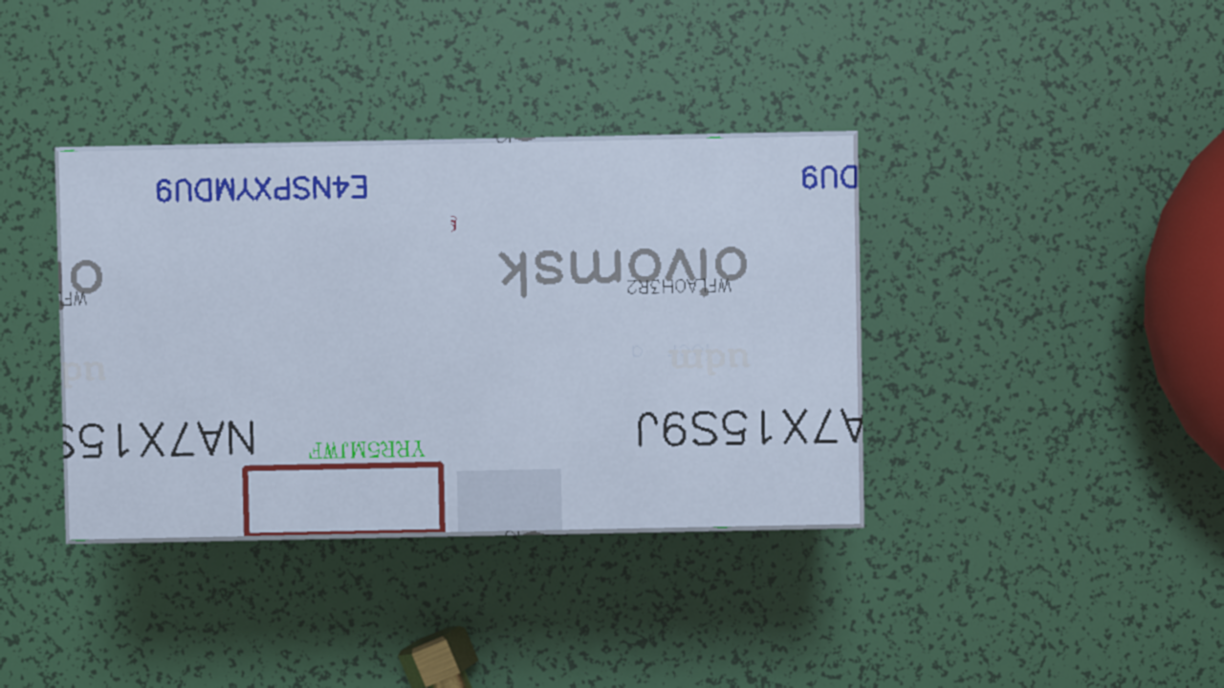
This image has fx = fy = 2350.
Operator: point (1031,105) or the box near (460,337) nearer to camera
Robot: box near (460,337)
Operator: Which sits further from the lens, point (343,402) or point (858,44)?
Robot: point (858,44)
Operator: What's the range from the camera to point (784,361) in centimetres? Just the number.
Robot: 38.9
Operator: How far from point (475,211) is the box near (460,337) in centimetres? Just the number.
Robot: 2.1
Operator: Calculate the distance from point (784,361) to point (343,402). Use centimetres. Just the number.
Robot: 7.3
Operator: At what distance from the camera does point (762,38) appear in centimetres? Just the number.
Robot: 46.5
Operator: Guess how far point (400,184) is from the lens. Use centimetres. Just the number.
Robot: 38.8
